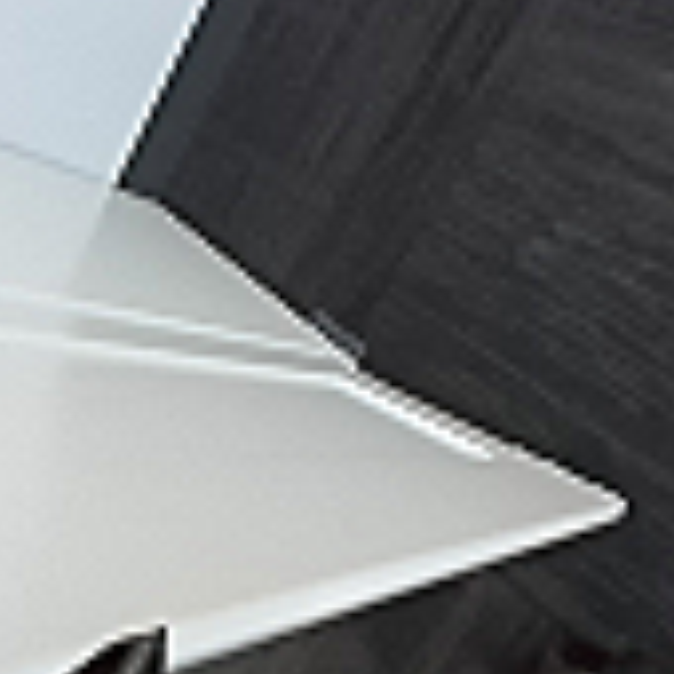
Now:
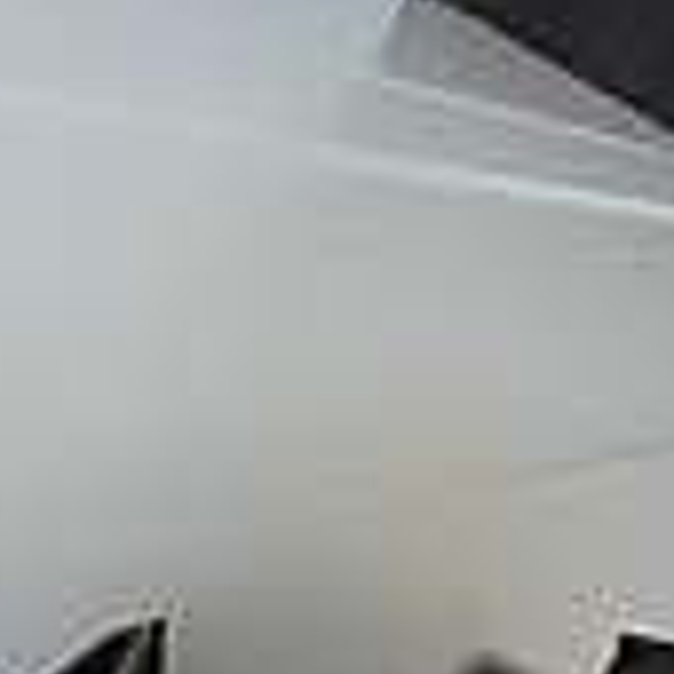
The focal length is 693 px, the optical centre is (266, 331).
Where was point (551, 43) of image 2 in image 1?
[224, 239]
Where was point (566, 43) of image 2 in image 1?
[235, 241]
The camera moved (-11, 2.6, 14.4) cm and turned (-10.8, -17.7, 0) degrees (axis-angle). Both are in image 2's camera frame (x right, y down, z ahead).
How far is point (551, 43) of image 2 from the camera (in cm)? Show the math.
In image 1: (224, 239)
Lens distortion: small
Without the rotation = (224, 239) rotated by (10.8, 17.7, 0) degrees = (446, 95)
Parallax in x = 446 - 551 = -105 px
Pixels from centre = 446 - 266 = 180 px
Depth = (focal length * move right - pixels from centre * move ahead) / parallax = (693 * (-11) - 180 * 14.4) / (-105) = (-7623 - 2592) / (-105) = -10215 / (-105) = 97.3 cm
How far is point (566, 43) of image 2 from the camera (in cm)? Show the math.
In image 1: (235, 241)
Lens distortion: small
Without the rotation = (235, 241) rotated by (10.8, 17.7, 0) degrees = (458, 96)
Parallax in x = 458 - 566 = -108 px
Pixels from centre = 458 - 266 = 192 px
Depth = (focal length * move right - pixels from centre * move ahead) / parallax = (693 * (-11) - 192 * 14.4) / (-108) = (-7623 - 2764.8) / (-108) = -10387.8 / (-108) = 96.2 cm
